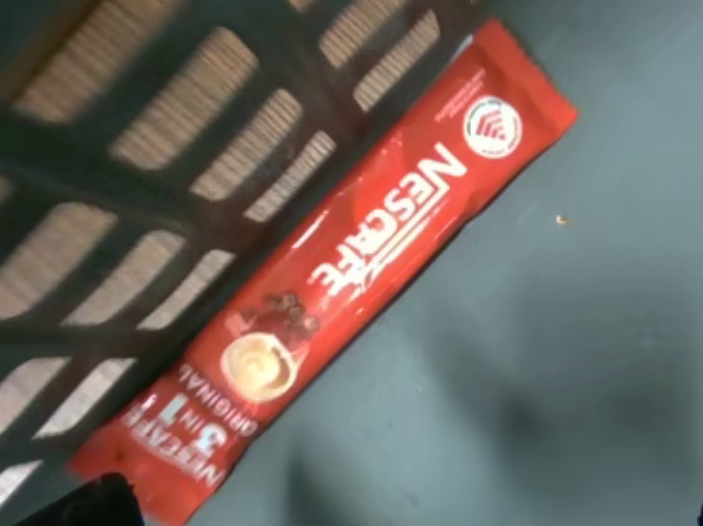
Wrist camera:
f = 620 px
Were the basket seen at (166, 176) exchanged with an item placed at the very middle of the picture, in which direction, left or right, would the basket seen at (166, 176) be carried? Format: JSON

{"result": "right"}

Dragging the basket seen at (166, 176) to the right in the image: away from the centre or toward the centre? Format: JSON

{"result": "toward the centre"}

